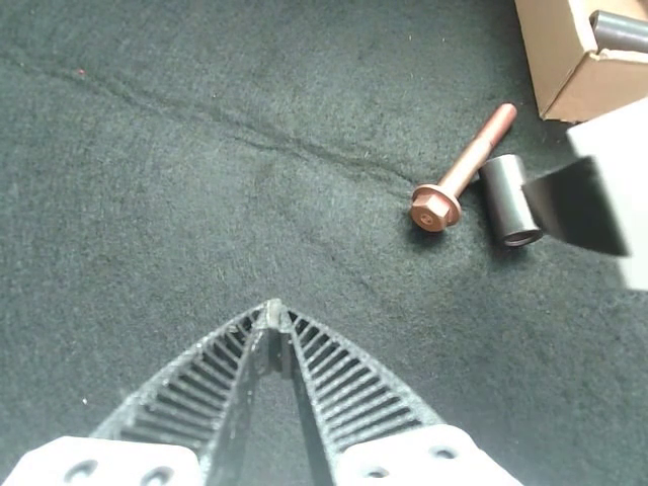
distance from camera to pixel (x=412, y=327) (m)?
0.243 m
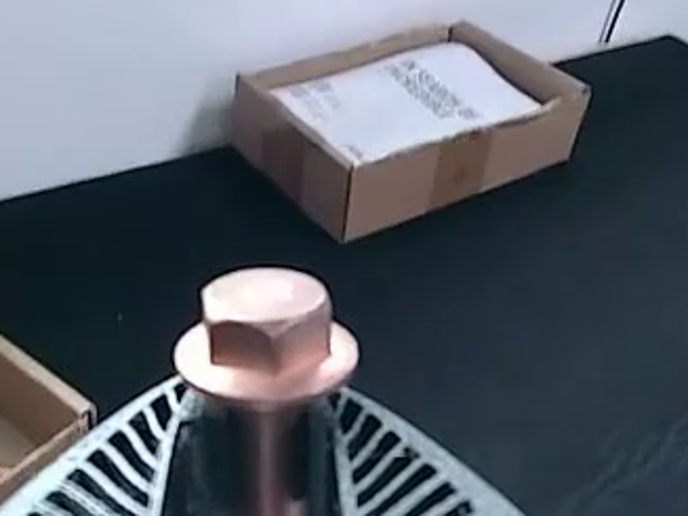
distance from camera to pixel (x=644, y=245) (m)?
0.640 m
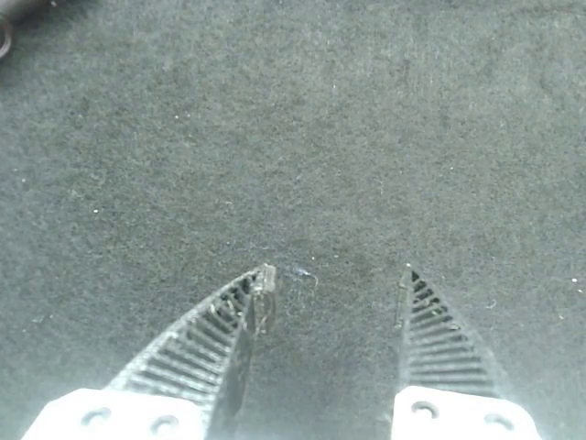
distance from camera to pixel (x=74, y=384) (m)?
0.158 m
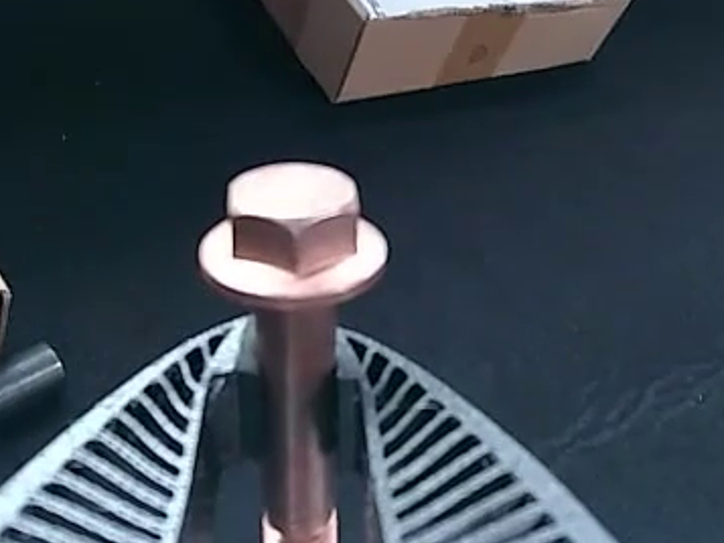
distance from camera to pixel (x=102, y=460) (m)?
0.102 m
